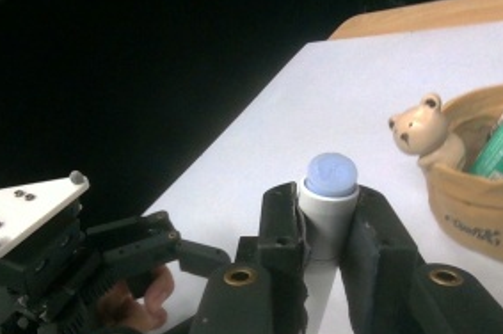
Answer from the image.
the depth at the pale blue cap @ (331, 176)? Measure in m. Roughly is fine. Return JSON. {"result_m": 0.09}
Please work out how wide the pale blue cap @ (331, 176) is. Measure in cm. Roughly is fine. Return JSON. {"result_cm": 1}
